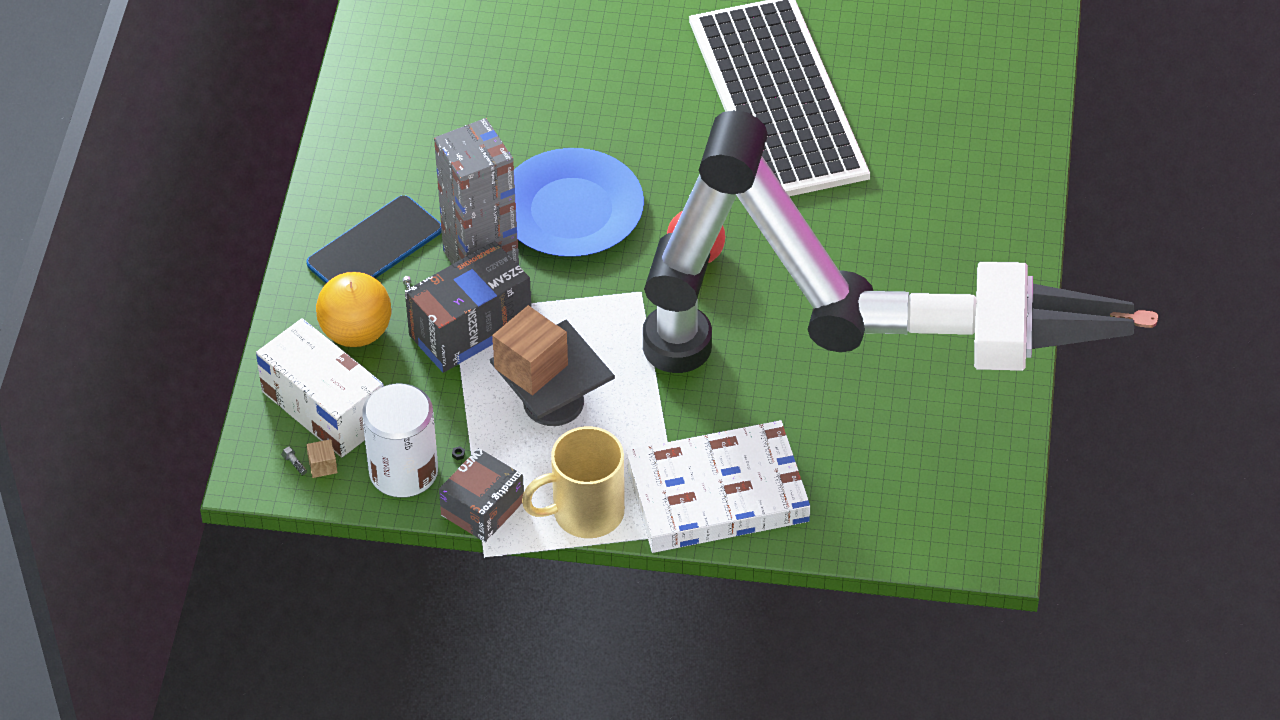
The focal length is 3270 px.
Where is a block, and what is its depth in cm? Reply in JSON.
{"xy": [530, 350], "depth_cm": 346.0}
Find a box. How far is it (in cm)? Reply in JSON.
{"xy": [466, 305], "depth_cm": 355.4}
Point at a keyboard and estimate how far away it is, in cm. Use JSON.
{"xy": [782, 92], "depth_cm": 383.8}
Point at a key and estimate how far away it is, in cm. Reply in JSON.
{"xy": [1140, 318], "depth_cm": 339.2}
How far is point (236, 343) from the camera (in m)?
4.502
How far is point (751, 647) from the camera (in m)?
4.288
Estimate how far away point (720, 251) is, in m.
3.671
